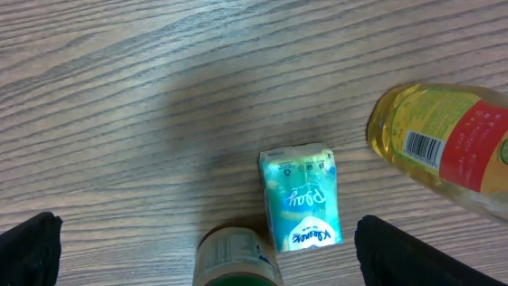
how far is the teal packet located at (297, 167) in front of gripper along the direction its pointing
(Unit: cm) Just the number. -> 10.1
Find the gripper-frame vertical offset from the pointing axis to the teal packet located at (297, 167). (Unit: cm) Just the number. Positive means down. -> +4.3
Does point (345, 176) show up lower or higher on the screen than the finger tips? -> higher
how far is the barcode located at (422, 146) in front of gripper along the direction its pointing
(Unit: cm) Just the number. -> 7.7
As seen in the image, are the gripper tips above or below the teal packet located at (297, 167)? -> below
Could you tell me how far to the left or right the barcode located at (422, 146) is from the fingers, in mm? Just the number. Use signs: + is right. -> +120
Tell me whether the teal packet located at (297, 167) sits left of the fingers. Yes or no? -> no
